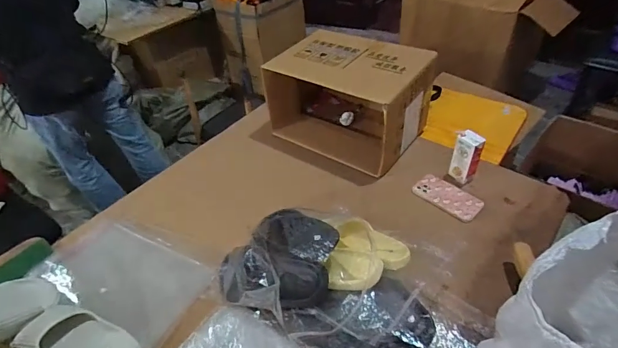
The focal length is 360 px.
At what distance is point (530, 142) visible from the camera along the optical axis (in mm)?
1325

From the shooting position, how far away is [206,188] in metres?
1.13

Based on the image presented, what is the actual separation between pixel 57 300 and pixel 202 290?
0.971ft

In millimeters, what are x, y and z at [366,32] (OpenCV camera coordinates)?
(405, -1003, 2568)

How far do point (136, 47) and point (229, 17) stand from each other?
1.864 feet

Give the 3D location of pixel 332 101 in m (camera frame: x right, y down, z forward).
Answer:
(0.077, -0.230, 1.156)

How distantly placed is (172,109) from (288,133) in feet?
3.45

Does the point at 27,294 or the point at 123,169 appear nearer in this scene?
the point at 27,294

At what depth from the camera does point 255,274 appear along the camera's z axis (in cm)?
66.6

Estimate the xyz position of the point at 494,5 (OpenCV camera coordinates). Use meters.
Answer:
(0.798, -0.723, 1.556)

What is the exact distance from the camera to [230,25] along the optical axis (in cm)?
196.6

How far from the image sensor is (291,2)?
192.3cm

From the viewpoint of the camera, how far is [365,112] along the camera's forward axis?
1144 mm

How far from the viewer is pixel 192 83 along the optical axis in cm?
211.5

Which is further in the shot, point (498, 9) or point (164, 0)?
point (164, 0)

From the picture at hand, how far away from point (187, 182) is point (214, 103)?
111.5 cm

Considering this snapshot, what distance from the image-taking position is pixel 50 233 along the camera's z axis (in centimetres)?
128.2

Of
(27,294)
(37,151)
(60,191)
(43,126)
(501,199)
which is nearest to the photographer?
(27,294)

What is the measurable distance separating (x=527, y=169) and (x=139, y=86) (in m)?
1.93

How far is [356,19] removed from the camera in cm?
255.1

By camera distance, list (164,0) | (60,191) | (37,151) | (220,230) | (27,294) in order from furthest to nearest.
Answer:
(164,0), (60,191), (37,151), (220,230), (27,294)

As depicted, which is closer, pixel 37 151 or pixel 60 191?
pixel 37 151

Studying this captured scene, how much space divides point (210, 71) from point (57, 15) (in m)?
1.09
